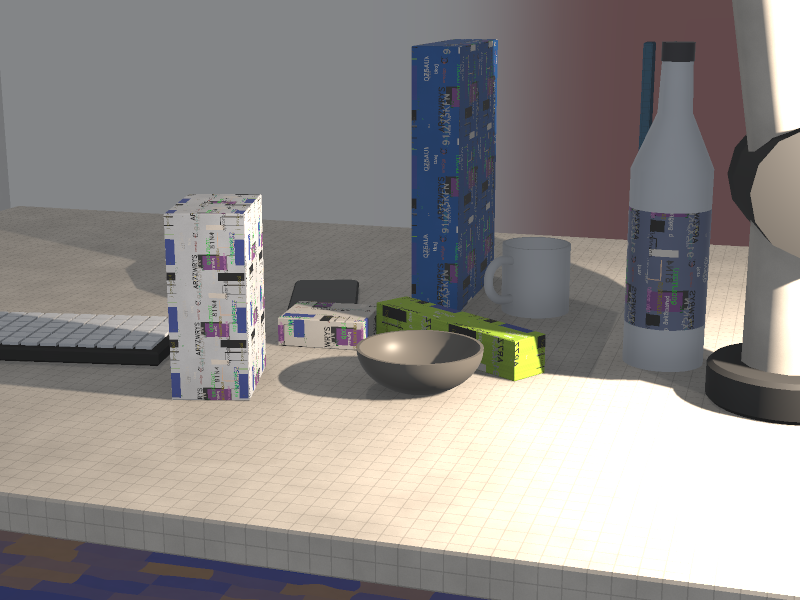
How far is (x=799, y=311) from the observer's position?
1.03 meters

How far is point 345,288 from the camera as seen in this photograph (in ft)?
4.80

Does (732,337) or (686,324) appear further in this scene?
(732,337)

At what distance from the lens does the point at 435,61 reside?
1.32 metres

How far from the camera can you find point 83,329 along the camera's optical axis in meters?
1.25

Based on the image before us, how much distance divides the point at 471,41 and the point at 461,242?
0.24 metres

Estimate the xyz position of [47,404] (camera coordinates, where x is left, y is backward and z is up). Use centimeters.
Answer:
(30.4, -108.1, -9.0)

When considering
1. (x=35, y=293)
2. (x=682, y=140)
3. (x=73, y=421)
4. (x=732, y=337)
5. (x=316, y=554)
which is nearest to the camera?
(x=316, y=554)

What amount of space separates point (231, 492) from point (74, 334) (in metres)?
0.41

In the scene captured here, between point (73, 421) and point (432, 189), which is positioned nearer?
point (73, 421)

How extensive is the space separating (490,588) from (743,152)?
0.47m

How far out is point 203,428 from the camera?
1.02 meters

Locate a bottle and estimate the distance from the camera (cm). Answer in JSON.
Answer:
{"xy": [669, 229], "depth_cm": 114.0}

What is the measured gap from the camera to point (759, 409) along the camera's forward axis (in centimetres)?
103.3

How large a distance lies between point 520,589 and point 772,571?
0.15 meters

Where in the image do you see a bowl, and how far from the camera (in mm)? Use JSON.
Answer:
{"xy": [420, 352], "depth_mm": 1171}

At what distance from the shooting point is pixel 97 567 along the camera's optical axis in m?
2.58

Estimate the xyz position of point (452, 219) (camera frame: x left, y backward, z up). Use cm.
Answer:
(-5.7, -135.1, 8.7)

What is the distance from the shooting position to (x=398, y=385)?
1082 millimetres
